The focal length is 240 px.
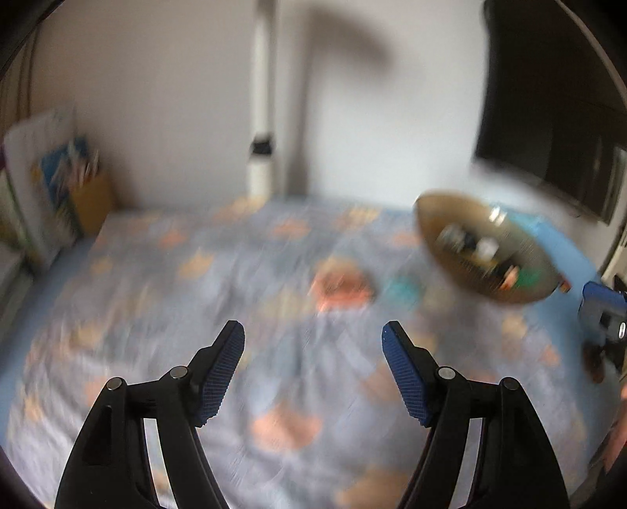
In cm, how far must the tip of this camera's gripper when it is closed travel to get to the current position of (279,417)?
9.7

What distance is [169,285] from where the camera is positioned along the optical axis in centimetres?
26.5

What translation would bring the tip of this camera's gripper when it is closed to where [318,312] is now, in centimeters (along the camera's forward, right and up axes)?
(12.0, 0.8, -1.8)

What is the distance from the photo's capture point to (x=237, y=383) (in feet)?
0.598

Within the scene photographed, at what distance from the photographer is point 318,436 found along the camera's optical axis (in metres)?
0.151

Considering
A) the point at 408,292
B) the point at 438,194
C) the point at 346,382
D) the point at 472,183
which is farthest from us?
the point at 472,183

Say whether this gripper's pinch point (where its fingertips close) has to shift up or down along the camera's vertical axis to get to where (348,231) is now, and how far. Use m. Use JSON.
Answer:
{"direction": "up", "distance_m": 0.082}

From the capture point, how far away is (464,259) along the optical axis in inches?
12.98

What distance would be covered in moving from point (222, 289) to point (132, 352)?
128 mm

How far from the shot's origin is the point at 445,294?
27.3 cm

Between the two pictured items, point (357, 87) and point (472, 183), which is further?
point (472, 183)

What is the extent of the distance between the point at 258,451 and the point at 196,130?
449mm

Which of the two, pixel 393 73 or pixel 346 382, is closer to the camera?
pixel 346 382

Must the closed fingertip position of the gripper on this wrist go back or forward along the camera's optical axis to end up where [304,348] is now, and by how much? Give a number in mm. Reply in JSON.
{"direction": "forward", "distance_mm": 86}

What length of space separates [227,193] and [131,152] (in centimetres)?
22.8

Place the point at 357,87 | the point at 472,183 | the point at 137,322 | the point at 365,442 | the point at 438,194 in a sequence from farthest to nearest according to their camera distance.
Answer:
1. the point at 472,183
2. the point at 438,194
3. the point at 357,87
4. the point at 137,322
5. the point at 365,442

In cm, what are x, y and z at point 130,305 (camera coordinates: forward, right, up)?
(23.2, -22.1, -5.4)

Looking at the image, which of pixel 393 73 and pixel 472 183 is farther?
pixel 472 183

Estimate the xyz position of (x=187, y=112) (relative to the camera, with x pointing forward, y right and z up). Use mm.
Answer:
(315, -211, 257)

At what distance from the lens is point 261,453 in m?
0.137

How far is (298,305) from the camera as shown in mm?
257

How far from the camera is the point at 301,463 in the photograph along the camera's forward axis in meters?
0.132

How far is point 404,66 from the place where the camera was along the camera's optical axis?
27.8cm

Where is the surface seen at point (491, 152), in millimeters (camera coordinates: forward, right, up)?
(274, 289, 176)

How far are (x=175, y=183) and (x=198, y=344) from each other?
13.09 inches

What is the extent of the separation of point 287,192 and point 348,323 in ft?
0.916

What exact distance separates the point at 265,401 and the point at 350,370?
79 mm
